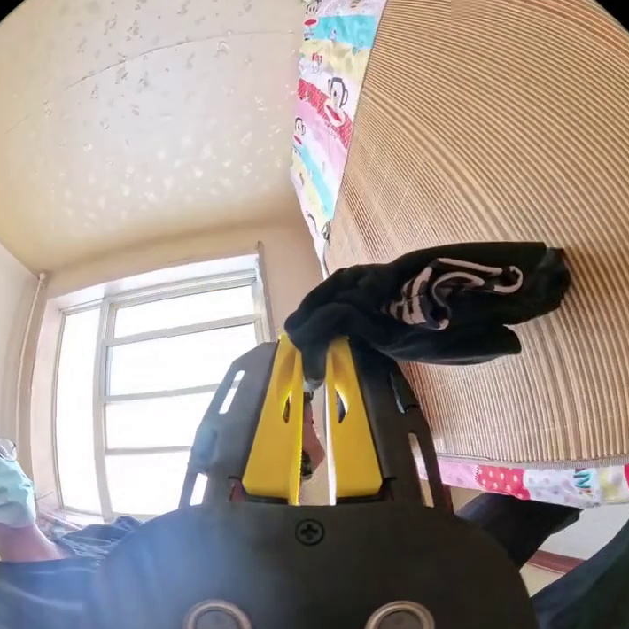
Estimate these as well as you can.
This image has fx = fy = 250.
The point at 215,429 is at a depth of seven centimetres.
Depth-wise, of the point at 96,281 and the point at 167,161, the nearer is the point at 167,161.
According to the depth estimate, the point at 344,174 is seventy-two centimetres from the camera.
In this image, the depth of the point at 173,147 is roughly one hundred eight centimetres.
